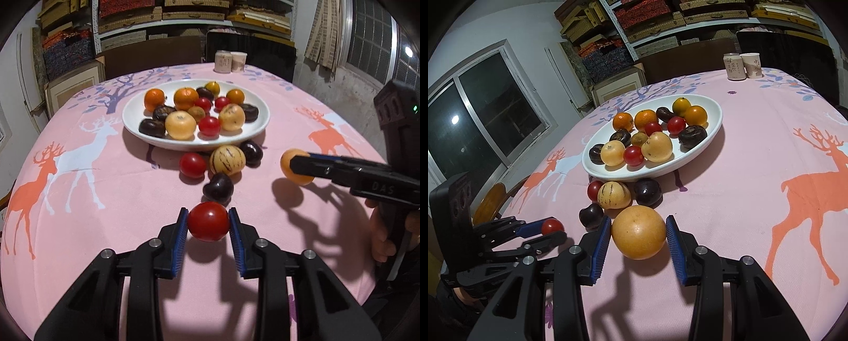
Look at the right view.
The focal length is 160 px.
1. Can you estimate how far point <691, 239> is from the large orange-yellow fruit near <639, 233>? Measure in cm.
roughly 4cm
2. How far does point <580, 131> sit from point <535, 107>? Measure in cm.
roughly 115cm
3. Checking: how far is point <535, 107> from my camera right now? Measure in cm.
roughly 119cm
4. Out of point <519, 154> and the large orange-yellow fruit near <639, 233>, which one is the farther away?
point <519, 154>
5. distance from camera to point <537, 137>? Measure in cm.
roughly 126cm
6. Tell me how far into the scene point <600, 226> sits, measured from the camera. Measure in cm.
roughly 11cm
7. For point <691, 239> and point <624, 106>, which is farther from the camera?
point <624, 106>
8. Tell me the distance from the viewpoint to point <580, 131>. Measure in cm.
roughly 51cm
